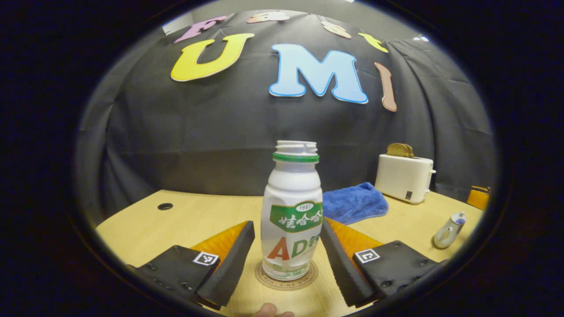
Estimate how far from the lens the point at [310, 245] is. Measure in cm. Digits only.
10.9
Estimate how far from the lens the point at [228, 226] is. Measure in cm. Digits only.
29.6
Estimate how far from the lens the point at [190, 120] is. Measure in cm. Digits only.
43.2
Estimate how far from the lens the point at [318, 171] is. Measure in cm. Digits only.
51.8
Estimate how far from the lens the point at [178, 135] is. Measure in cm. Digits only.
44.0
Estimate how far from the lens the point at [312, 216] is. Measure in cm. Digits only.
10.1
